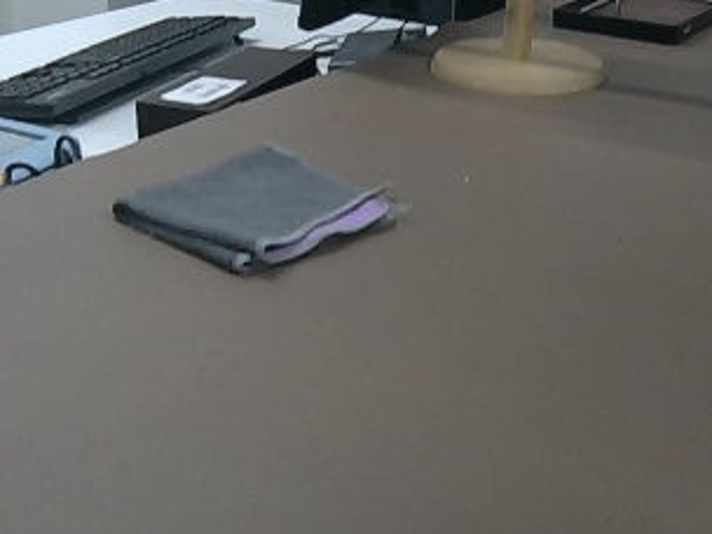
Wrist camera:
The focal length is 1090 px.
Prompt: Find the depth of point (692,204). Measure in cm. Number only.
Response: 66.3

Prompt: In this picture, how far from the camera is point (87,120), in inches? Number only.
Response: 44.0

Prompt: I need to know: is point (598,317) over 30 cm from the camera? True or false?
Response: True

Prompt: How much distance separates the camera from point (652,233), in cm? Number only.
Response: 62.5

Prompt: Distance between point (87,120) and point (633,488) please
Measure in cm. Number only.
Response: 83.9

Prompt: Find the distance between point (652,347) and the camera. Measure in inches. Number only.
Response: 19.8

